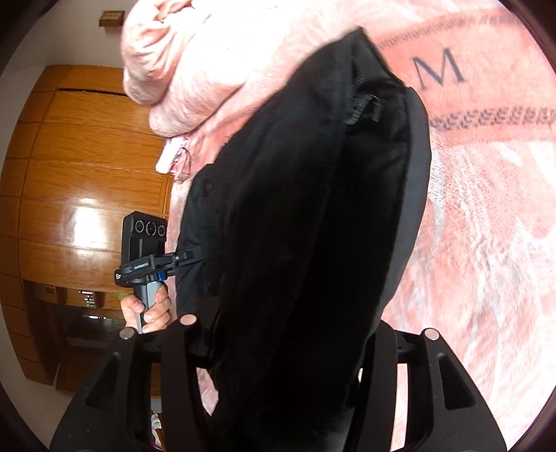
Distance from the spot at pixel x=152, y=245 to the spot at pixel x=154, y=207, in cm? 184.1 centimetres.
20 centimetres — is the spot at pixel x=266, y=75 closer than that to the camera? No.
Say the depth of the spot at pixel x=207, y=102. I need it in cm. 42.2 centimetres.
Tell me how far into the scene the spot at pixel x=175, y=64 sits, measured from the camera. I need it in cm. 35.1 centimetres.
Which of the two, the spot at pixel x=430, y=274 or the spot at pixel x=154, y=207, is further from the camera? The spot at pixel x=154, y=207.
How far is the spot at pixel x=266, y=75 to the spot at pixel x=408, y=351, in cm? 41.6 centimetres.
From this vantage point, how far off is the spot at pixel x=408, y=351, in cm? 6.1 centimetres.
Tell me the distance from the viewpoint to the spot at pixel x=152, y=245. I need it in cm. 27.0 centimetres.
